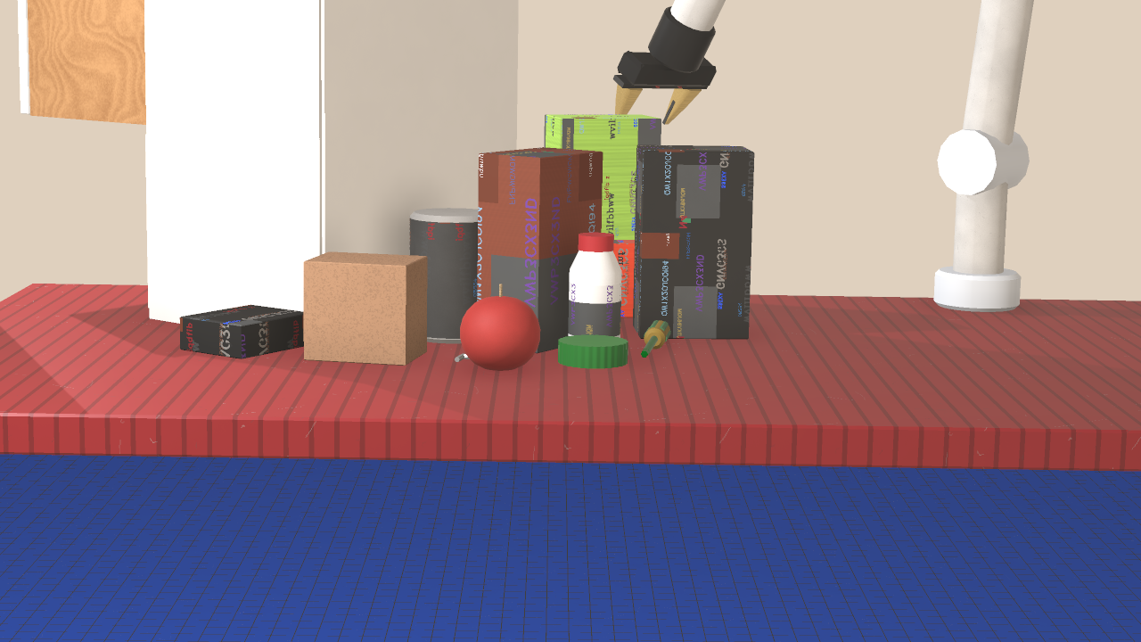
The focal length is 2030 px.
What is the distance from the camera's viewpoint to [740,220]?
5.818ft

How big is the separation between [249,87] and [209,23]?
2.82 inches

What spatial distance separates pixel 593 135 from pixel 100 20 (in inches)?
18.44

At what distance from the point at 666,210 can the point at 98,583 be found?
2.402m

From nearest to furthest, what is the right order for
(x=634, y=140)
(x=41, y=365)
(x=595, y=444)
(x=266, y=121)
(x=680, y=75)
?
(x=595, y=444), (x=41, y=365), (x=266, y=121), (x=634, y=140), (x=680, y=75)

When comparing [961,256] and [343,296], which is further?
[961,256]

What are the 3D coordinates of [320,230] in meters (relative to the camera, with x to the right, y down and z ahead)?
(-0.210, -0.076, 1.703)

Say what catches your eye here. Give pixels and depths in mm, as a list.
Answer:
- box (365, 308): 1637 mm
- cap (593, 351): 1639 mm

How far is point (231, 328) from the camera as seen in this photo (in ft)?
5.435

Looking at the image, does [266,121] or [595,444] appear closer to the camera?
[595,444]

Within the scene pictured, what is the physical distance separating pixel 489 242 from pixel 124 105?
1.268ft

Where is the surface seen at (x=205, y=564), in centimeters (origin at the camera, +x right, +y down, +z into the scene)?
(-72.2, 48.2, 401.2)

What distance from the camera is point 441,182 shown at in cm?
181.4

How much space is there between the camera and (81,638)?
3548 millimetres

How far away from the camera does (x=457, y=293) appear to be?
68.25 inches

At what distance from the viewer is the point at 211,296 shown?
1.793 metres

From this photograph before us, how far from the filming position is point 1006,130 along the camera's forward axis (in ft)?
6.421

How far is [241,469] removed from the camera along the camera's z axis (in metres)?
4.804
